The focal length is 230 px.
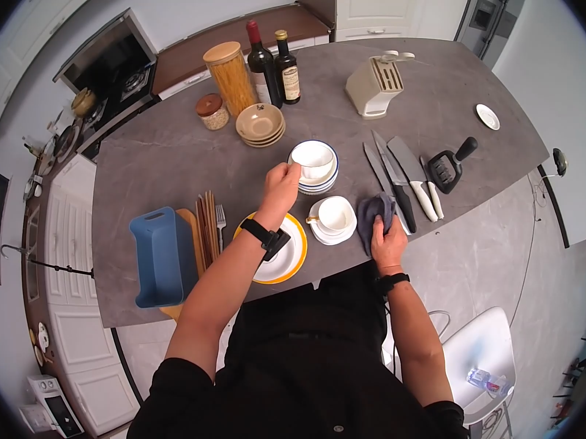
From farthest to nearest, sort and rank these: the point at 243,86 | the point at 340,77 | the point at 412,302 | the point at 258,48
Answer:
the point at 340,77 > the point at 243,86 > the point at 258,48 > the point at 412,302

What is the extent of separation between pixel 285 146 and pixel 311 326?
1.569 feet

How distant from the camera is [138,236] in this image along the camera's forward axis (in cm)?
50.7

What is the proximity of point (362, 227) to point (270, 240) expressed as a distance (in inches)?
9.91

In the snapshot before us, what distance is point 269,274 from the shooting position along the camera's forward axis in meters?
0.496

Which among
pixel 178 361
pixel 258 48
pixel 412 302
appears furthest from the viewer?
pixel 258 48

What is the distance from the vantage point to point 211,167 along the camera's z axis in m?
0.640

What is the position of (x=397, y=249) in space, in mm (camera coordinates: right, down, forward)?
(237, 70, 470)

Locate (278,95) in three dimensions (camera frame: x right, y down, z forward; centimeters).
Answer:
(-4.4, -38.5, 62.3)

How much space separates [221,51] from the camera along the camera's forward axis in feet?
1.385

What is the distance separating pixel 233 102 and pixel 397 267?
0.624 m

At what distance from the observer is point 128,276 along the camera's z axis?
575mm

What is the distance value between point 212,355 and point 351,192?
0.487 metres

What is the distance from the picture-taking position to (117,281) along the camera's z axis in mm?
572

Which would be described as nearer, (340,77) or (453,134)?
(453,134)

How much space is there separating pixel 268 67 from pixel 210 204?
16.41 inches

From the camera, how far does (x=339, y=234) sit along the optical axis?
1.640ft

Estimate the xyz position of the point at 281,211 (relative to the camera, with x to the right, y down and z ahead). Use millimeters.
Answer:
(-20, -14, 392)

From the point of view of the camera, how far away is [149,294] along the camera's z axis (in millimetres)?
492

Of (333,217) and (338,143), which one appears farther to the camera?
(338,143)

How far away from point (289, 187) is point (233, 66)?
1.185 feet

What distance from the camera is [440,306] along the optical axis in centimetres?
120.2

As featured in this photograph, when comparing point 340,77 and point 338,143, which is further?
point 340,77
